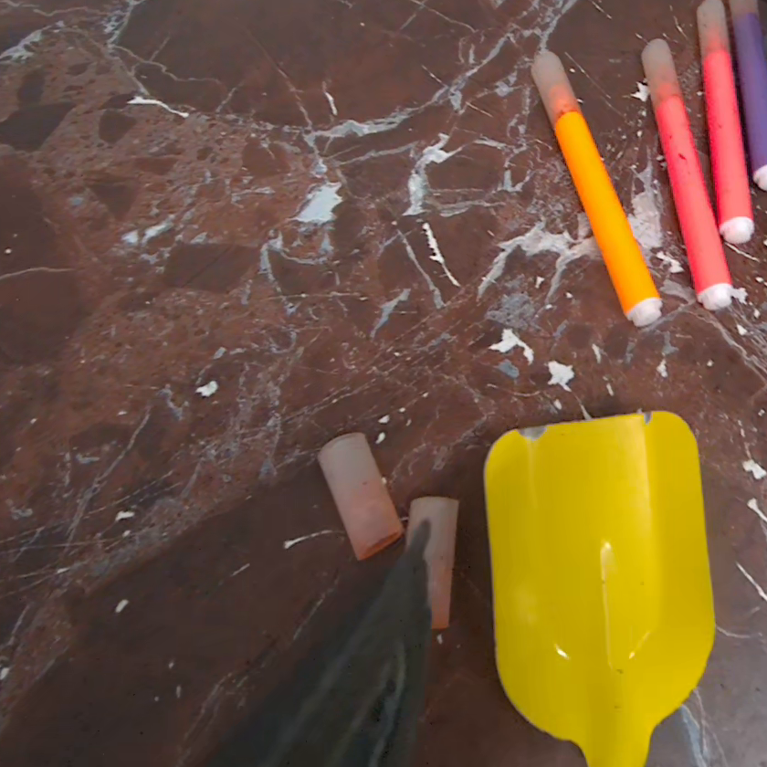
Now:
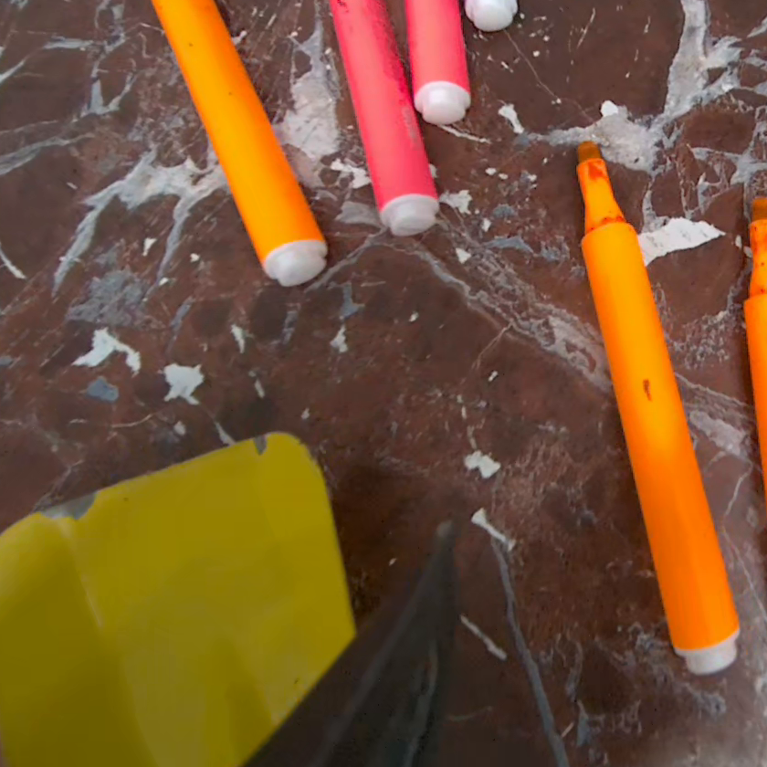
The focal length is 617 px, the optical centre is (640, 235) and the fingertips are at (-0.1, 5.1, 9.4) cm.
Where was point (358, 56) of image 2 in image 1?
[690, 190]
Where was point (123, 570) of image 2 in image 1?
[557, 478]
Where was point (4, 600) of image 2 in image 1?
[499, 478]
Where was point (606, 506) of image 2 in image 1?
out of view
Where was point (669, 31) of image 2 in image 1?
out of view
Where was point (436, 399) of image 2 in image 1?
[724, 420]
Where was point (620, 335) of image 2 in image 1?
out of view
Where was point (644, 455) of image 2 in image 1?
out of view
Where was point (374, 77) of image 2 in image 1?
[701, 206]
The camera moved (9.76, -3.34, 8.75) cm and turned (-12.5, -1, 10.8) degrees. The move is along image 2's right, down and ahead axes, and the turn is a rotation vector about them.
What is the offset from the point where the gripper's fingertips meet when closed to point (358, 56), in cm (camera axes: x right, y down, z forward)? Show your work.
Match in image 1: (690, 190)
Lens distortion: small
Corrected for the turn = (690, 190) rotated by (12.5, 1, -10.8) degrees = (680, 41)
Disparity in x = 680 - 358 = 322 px
Pixels from centre = 680 - 640 = 40 px
Depth = (focal length * move right - pixels from centre * move ahead) / disparity = (617 * 9.76 - 40 * 8.75) / 322 = (6021.92 - 350) / 322 = 5671.92 / 322 = 17.6 cm
Right of the camera ~ -8.1 cm
Down from the camera ~ -4.8 cm
Offset = (right, down, depth) - fingertips = (-8.1, -4.8, 17.6) - (-0.1, 5.1, 9.4) = (-8.0, -9.9, 8.2) cm
Would closing now pinch that exact spot? no
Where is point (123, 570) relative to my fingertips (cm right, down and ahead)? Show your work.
Match in image 1: (557, 478)
Lens distortion: small
Corrected for the turn = (557, 478) rotated by (12.5, 1, -10.8) degrees = (604, 342)
Disparity in x = 604 - 123 = 481 px
Pixels from centre = 604 - 640 = -36 px
Depth = (focal length * move right - pixels from centre * move ahead) / disparity = (617 * 9.76 - (-36) * 8.75) / 481 = (6021.92 - (-315)) / 481 = 6336.92 / 481 = 13.2 cm
Right of the camera ~ -11.1 cm
Down from the camera ~ 6.7 cm
Offset = (right, down, depth) - fingertips = (-11.1, 6.7, 13.2) - (-0.1, 5.1, 9.4) = (-11.0, 1.6, 3.8) cm
Would closing now pinch that exact spot? no
